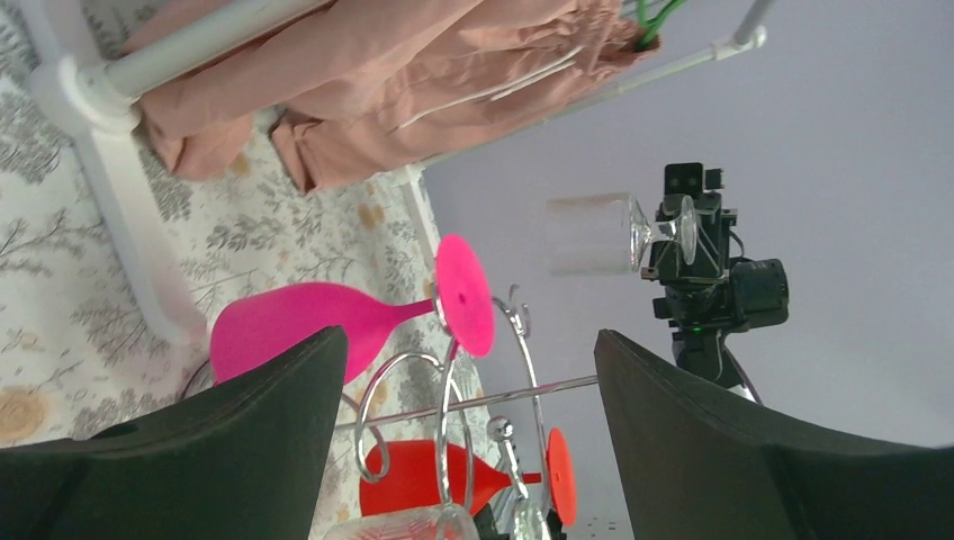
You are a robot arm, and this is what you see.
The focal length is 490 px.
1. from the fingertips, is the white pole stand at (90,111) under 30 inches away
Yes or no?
Yes.
